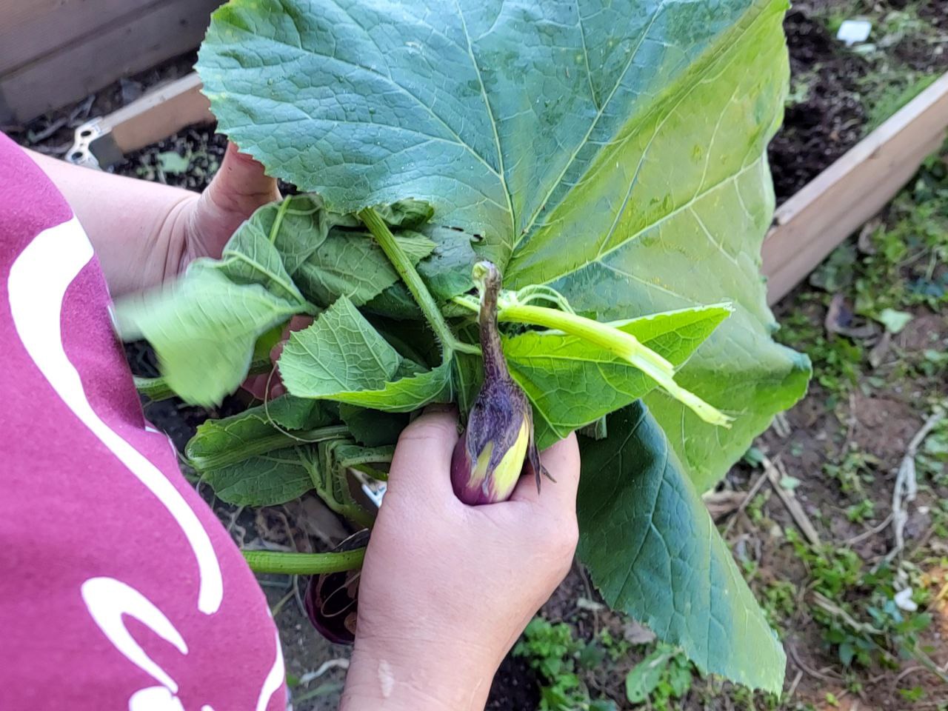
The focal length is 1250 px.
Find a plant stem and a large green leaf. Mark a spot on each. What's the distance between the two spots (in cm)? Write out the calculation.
Plant stem: pixel (610, 345), depth ≈ 66.9 cm
Large green leaf: pixel (667, 552), depth ≈ 86.7 cm
Gap across the image ≈ 15.5 cm
Depth gap = 86.7 − 66.9 = 19.8 cm
Total distance = √(gap across the image² + depth gap²) = √(15.5² + 19.8²) = 25.1 cm
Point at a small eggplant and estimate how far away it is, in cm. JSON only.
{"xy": [493, 417], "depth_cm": 73.8}
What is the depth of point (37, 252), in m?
0.711
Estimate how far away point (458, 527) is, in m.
0.759
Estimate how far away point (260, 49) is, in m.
0.763
